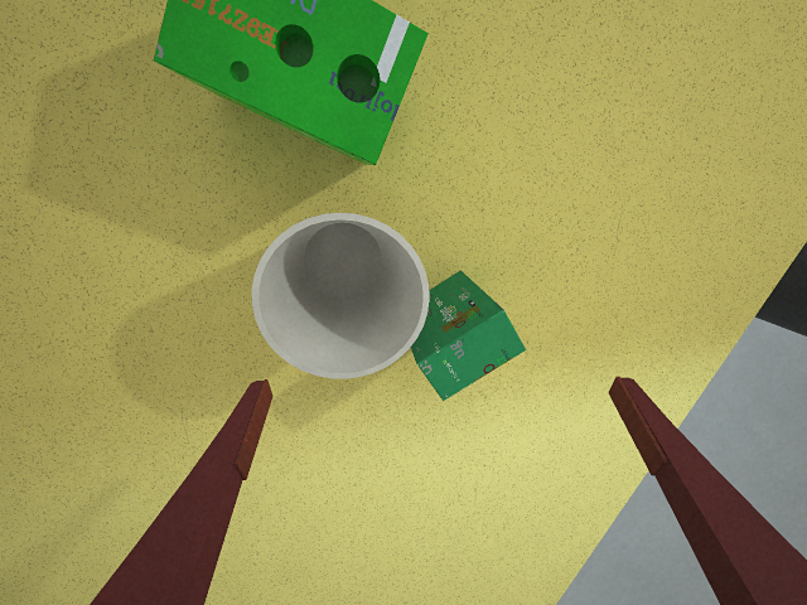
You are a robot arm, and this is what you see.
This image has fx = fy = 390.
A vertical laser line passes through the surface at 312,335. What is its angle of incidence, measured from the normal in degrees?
81 degrees
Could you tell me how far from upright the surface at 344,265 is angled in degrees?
90 degrees
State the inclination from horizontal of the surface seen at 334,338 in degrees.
81 degrees
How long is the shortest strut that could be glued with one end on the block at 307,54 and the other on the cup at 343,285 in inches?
0.9 in
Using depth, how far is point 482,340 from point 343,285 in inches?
4.0 in
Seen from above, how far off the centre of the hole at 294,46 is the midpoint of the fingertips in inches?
4.1 in
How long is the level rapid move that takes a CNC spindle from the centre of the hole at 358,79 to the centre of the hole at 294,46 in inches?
1.0 in
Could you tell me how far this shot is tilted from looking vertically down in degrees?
21 degrees
